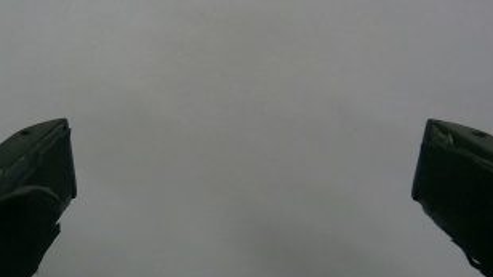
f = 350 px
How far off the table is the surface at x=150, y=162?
0.000 metres.

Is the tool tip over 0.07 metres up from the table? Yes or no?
No.

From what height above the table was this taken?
0.158 metres.

